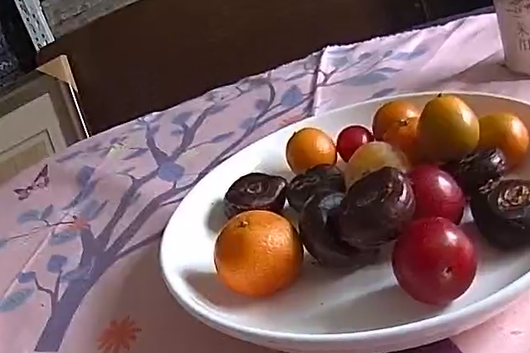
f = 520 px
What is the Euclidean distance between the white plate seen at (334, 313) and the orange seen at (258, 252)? Going straight from the white plate seen at (334, 313) to the orange seen at (258, 252) covers 4.8 centimetres.
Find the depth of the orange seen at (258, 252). The orange seen at (258, 252) is at a depth of 25.9 centimetres.
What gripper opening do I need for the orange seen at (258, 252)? To grasp the orange seen at (258, 252), the gripper must open about 4.5 centimetres.
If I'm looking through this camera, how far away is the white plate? In camera coordinates, the white plate has a depth of 25.2 centimetres.
